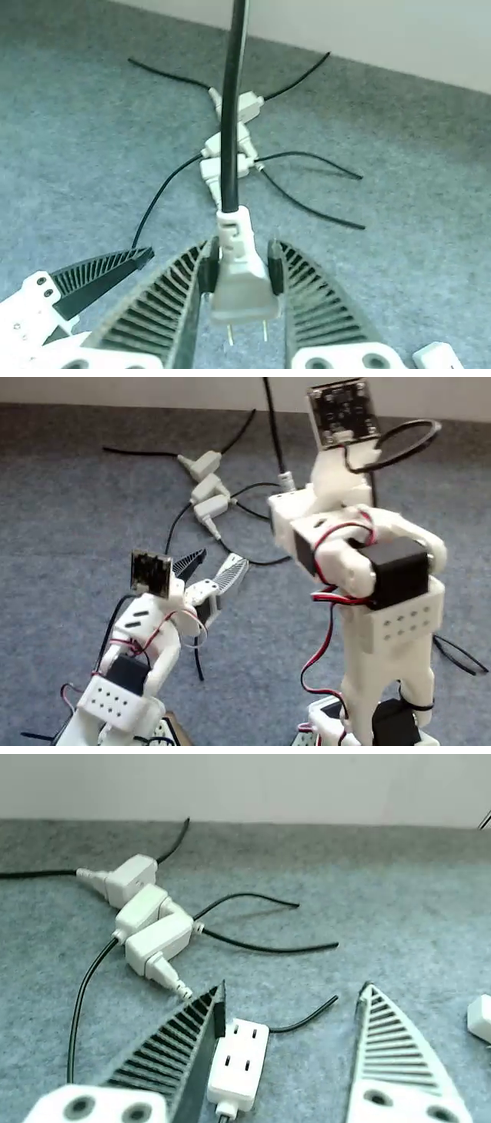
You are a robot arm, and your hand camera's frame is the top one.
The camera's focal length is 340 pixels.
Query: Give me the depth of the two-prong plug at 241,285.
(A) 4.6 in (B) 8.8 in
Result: (A)
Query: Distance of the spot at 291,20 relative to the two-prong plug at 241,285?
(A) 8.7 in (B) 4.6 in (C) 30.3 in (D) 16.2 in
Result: (D)
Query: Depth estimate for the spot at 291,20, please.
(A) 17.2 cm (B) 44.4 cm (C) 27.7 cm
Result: (B)
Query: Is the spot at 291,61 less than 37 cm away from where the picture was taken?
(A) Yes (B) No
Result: (B)
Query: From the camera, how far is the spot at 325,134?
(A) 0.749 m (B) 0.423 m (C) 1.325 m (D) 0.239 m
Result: (B)
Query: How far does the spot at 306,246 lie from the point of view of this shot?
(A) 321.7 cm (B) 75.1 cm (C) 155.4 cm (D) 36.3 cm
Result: (D)
